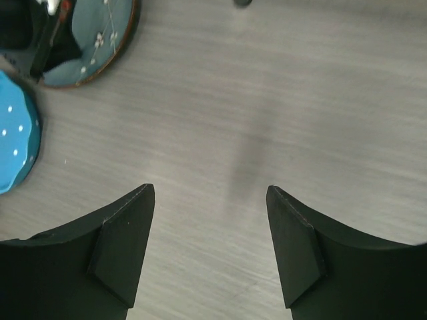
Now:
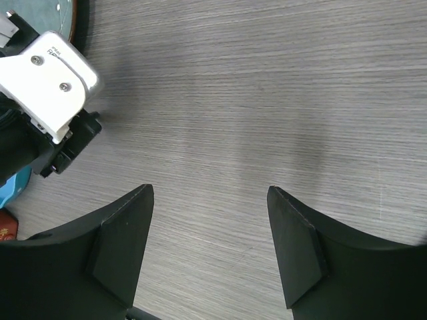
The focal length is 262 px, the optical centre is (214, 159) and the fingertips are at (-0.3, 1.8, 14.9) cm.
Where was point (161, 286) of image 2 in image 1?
[158, 306]
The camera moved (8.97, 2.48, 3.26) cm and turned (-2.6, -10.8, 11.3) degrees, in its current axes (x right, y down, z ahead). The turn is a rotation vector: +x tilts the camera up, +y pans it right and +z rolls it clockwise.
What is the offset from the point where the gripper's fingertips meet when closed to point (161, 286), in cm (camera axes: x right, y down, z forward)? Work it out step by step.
In image 1: (158, 306)
Lens distortion: small
With the camera's turn undone = (158, 306) rotated by (2.6, 10.8, -11.3) degrees = (236, 292)
Parallax in x = 236 - 161 = 75 px
Pixels from centre = 236 - 214 = 22 px
Depth = (focal length * move right - pixels from centre * move ahead) / parallax = (262 * 8.97 - 22 * 3.26) / 75 = (2350.14 - 71.72) / 75 = 2278.42 / 75 = 30.4 cm
Right of the camera ≈ -6.3 cm
Down from the camera ≈ 14.8 cm
From the fingertips = (right, down, depth) - fingertips = (-6.3, 14.8, 30.4) - (-0.3, 1.8, 14.9) = (-6.0, 13.0, 15.5) cm
Between the fingers? no
